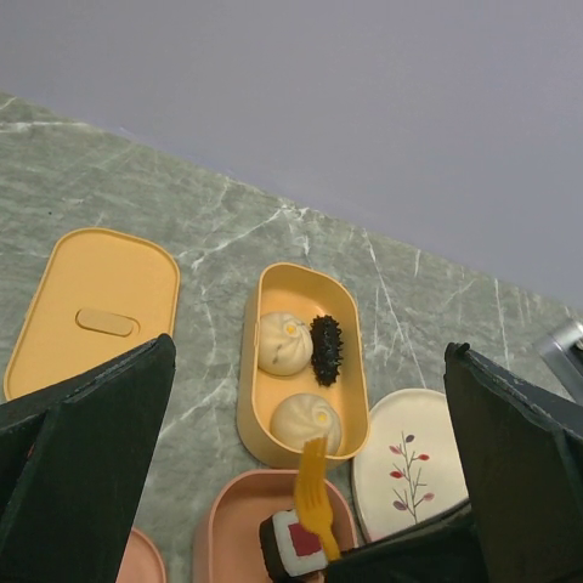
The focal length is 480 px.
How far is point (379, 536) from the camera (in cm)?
36.7
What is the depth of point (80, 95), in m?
0.491
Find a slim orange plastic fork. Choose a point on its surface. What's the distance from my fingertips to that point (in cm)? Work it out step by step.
Where the fingertips would meet: at (307, 351), depth ≈ 14.9 cm
Slim orange plastic fork: at (312, 507), depth ≈ 24.5 cm
Ahead = object depth - fingertip depth = 24.5 - 14.9 = 9.6 cm
Right of the fingertips ≈ -0.1 cm
Down from the fingertips ≈ 9.2 cm
Total distance = sqrt(ahead^2 + right^2 + down^2) = sqrt(9.6^2 + (-0.1)^2 + 9.2^2) = 13.3 cm
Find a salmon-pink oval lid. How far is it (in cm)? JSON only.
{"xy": [142, 564], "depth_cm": 28.2}
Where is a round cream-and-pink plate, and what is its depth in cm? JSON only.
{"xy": [407, 470], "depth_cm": 42.1}
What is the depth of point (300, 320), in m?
0.431
